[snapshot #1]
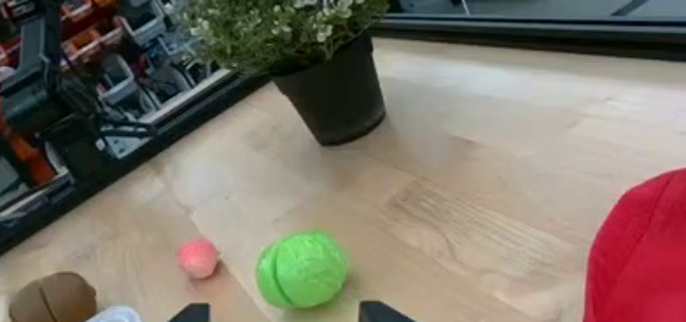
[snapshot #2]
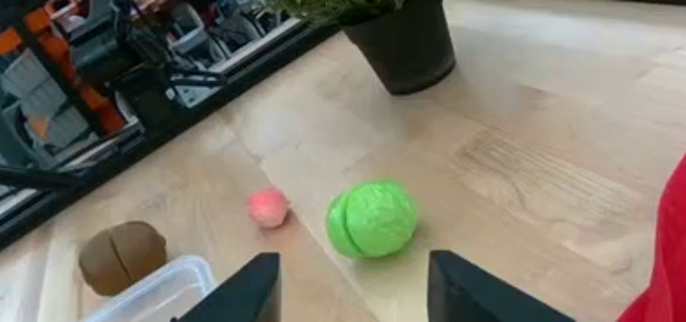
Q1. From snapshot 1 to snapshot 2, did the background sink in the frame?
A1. No.

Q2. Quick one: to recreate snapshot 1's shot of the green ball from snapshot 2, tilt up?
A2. Yes.

